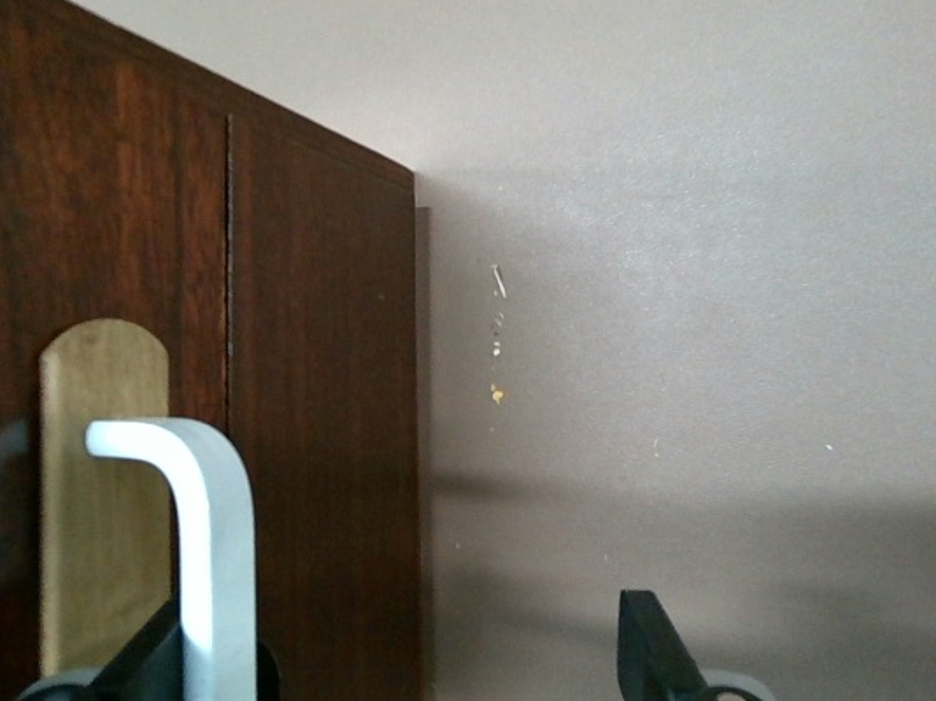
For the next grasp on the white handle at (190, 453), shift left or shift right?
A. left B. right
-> A
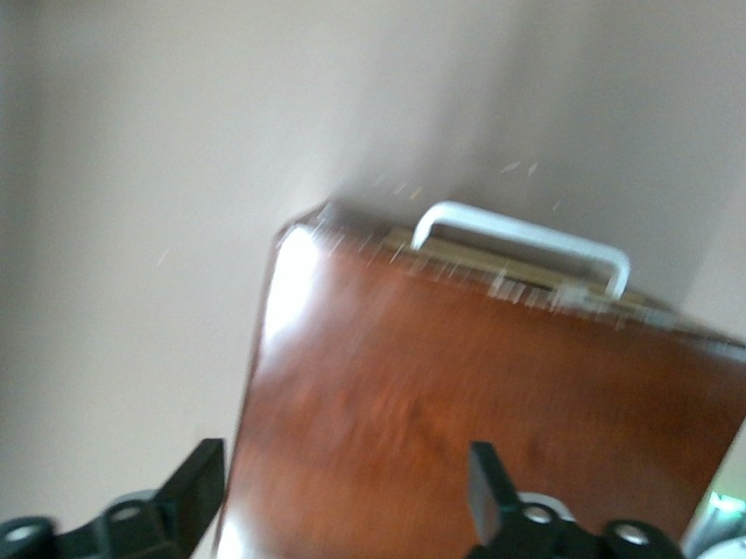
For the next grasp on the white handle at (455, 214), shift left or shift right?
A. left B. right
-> B
